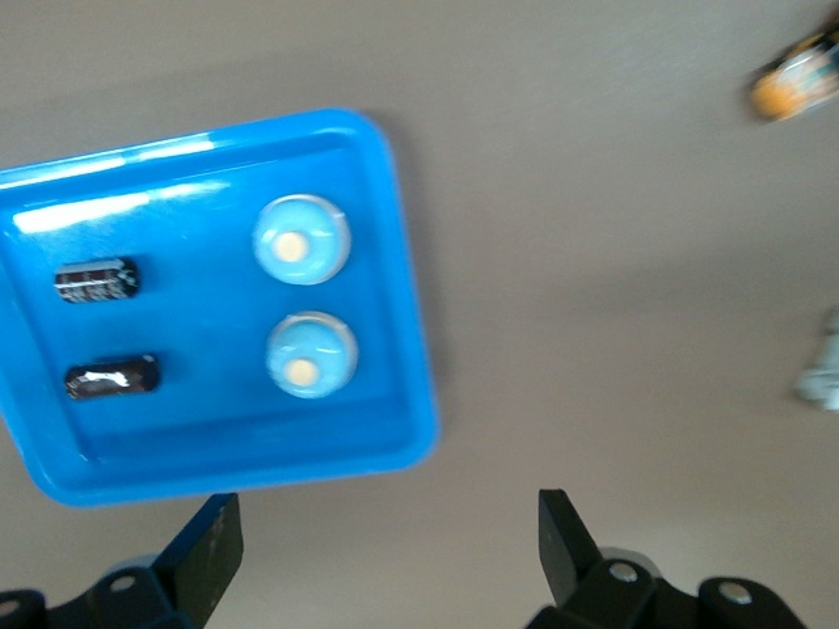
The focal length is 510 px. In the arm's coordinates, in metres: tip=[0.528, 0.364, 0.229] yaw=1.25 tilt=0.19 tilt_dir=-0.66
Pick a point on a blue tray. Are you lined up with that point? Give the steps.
Blue tray: at (173, 206)
Going straight down, the gripper lands at: (421, 318)
Error right in the image ≈ -0.178 m
Error up in the image ≈ 0.078 m
Image right, in the arm's axes = (cos(yaw), sin(yaw)) = (cos(1.25), sin(1.25)) = (0.315, 0.949)
Image up, in the arm's axes = (-sin(yaw), cos(yaw)) = (-0.949, 0.315)
Move = error right × image right + error up × image up = -0.178 × (0.315, 0.949) + 0.078 × (-0.949, 0.315) = (-0.130, -0.144) m
Target = tip + move = (0.528, 0.364) + (-0.130, -0.144) = (0.398, 0.220) m
Distance to move = √((-0.130)² + (-0.144)²) = 0.194 m
Lined up (within 0.02 m)? 0.194 ≥ 0.02, so no
